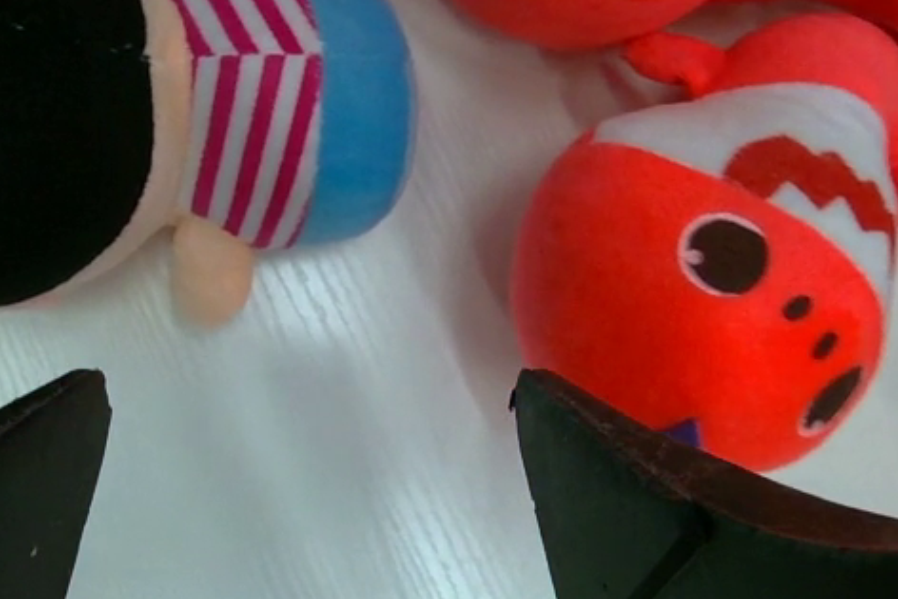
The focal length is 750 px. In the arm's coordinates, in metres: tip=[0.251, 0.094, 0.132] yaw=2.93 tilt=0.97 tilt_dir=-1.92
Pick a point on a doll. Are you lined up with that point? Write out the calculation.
Doll: pixel (19, 103)
Going straight down, the gripper lands at: (261, 374)
Gap right in the picture ≈ -0.064 m
Gap up in the picture ≈ 0.067 m
Picture right, in the arm's axes = (cos(yaw), sin(yaw)) = (cos(2.93), sin(2.93)) = (-0.978, 0.210)
Picture up, in the arm's axes = (-sin(yaw), cos(yaw)) = (-0.210, -0.978)
Move = gap right × picture right + gap up × picture up = -0.064 × (-0.978, 0.210) + 0.067 × (-0.210, -0.978) = (0.049, -0.079) m
Target = tip + move = (0.251, 0.094) + (0.049, -0.079) = (0.300, 0.015) m
Length of the move = √(0.049² + (-0.079)²) = 0.093 m
Lined up (within 0.02 m)? 0.093 ≥ 0.02, so no
